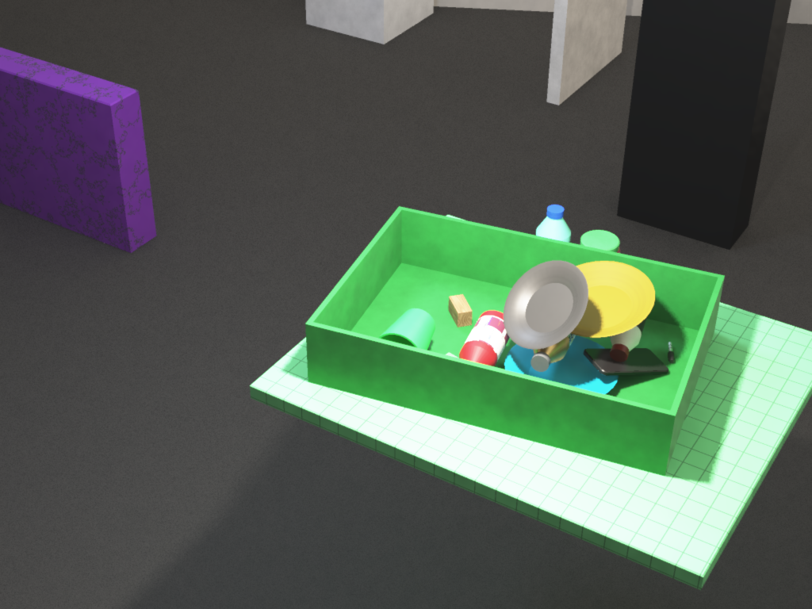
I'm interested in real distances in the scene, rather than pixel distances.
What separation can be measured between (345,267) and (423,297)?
56.69 inches

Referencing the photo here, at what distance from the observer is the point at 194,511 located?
2.896 metres

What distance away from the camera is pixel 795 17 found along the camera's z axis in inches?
206.35

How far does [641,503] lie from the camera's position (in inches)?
74.03

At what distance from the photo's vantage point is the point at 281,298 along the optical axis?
11.796 feet

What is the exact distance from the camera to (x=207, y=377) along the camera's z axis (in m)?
3.298

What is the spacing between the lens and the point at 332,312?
6.942ft

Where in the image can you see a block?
(460, 311)

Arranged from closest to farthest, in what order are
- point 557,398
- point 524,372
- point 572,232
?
point 557,398 → point 524,372 → point 572,232

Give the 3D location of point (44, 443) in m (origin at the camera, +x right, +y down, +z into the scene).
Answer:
(-0.880, 0.338, 3.083)

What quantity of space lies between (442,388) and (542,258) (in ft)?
1.293

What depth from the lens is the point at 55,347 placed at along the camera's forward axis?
3.398m

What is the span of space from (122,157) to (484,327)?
1.851m

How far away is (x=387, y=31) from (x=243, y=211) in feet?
4.529

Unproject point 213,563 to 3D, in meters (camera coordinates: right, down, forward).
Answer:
(-0.420, 0.565, 2.767)

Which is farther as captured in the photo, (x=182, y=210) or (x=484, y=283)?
(x=182, y=210)

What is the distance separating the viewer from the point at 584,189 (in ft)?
13.495

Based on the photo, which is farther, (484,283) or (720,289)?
(484,283)

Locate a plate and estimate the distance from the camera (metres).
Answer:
(614,299), 2.127 metres
